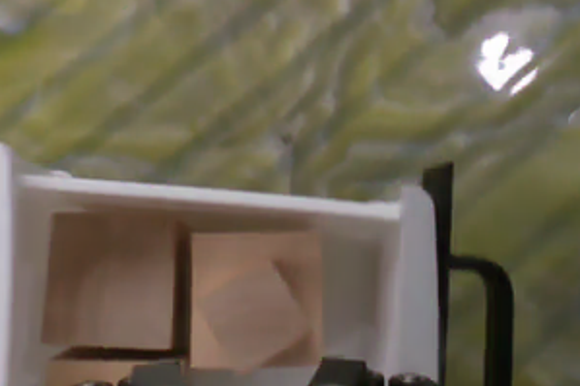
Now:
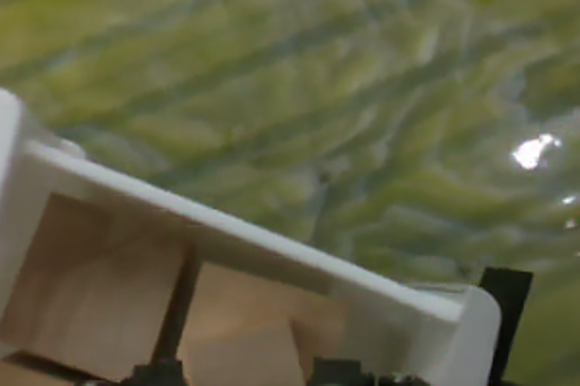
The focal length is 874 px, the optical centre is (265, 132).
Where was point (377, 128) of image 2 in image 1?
[320, 83]
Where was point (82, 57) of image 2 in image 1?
[48, 97]
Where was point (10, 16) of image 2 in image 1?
out of view
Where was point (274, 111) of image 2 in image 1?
[227, 94]
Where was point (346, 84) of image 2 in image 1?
[282, 53]
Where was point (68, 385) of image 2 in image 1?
[114, 363]
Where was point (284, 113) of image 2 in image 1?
[236, 93]
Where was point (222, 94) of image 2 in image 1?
[178, 93]
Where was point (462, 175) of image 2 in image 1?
[404, 101]
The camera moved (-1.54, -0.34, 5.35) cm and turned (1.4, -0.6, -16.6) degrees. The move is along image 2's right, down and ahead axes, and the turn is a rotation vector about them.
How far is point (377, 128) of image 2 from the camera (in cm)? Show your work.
Same point in image 1: (320, 83)
Lens distortion: small
With the camera's turn undone = (320, 83) rotated by (-1.4, 0.6, 16.6) degrees = (338, 123)
Parallax in x = 338 - 377 = -39 px
Pixels from centre = 338 - 265 = 73 px
Depth = (focal length * move right - pixels from centre * move ahead) / parallax = (874 * (-1.54) - 73 * 5.35) / (-39) = (-1345.96 - 390.55) / (-39) = -1736.51 / (-39) = 44.5 cm
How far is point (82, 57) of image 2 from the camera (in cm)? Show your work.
Same point in image 1: (48, 97)
Lens distortion: small
With the camera's turn undone = (48, 97) rotated by (-1.4, 0.6, 16.6) degrees = (74, 59)
Parallax in x = 74 - 82 = -8 px, too small to triangulate
Depth by eye ≈ 44.2 cm
